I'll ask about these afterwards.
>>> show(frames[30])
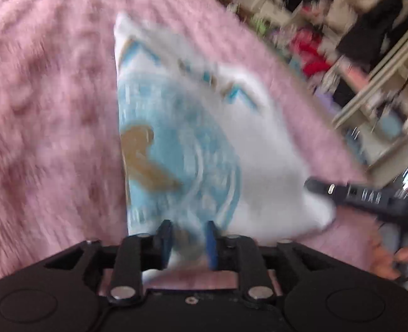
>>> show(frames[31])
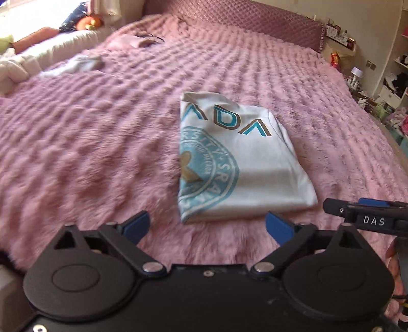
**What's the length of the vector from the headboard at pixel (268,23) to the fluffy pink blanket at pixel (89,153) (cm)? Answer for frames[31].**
approx. 190.2 cm

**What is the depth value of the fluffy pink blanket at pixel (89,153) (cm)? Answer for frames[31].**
approx. 28.3 cm

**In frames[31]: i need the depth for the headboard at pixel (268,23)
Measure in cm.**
approx. 138.3 cm

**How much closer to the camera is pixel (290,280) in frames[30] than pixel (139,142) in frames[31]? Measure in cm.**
25.3 cm

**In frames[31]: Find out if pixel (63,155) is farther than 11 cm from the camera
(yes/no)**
yes

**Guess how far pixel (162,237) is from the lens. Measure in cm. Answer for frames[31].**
approx. 21.4 cm

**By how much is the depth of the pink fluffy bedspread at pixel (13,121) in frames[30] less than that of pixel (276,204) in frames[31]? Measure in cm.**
12.2 cm

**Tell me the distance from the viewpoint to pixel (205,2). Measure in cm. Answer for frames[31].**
approx. 132.9 cm

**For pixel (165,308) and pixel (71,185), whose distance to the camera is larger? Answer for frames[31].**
pixel (71,185)

